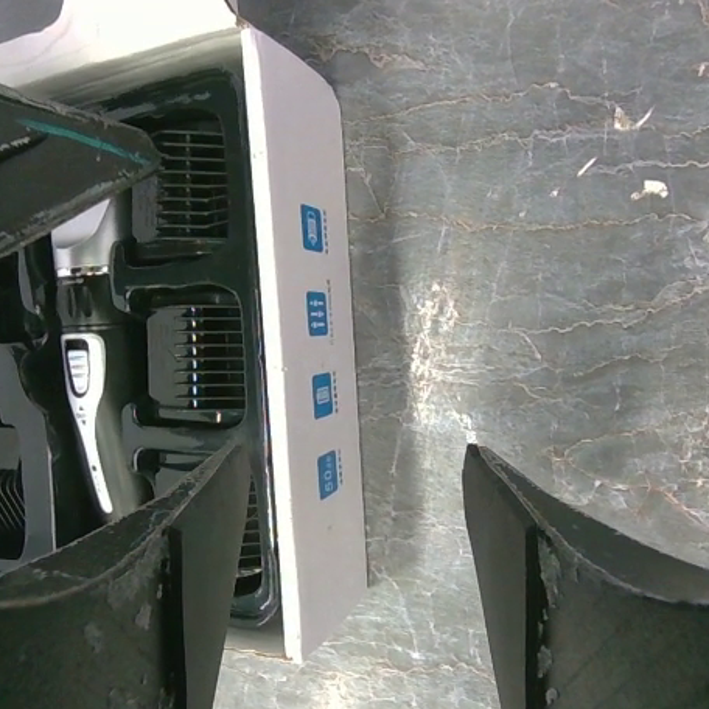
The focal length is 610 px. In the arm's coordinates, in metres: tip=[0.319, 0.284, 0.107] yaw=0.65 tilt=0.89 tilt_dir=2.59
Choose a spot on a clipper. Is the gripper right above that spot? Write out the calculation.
Clipper: at (89, 411)
Spot straight below the gripper: (457, 414)
Offset right in the picture ≈ -0.137 m
Offset up in the picture ≈ 0.001 m
Picture right, in the arm's axes = (cos(yaw), sin(yaw)) = (cos(0.65), sin(0.65)) = (0.796, 0.605)
Picture up, in the arm's axes = (-sin(yaw), cos(yaw)) = (-0.605, 0.796)
Move = offset right × picture right + offset up × picture up = -0.137 × (0.796, 0.605) + 0.001 × (-0.605, 0.796) = (-0.110, -0.082) m
Goal = tip + move = (0.319, 0.284) + (-0.110, -0.082) = (0.209, 0.202) m
Distance to move = √((-0.110)² + (-0.082)²) = 0.137 m
Lined up (within 0.02 m)? 0.137 ≥ 0.02, so no
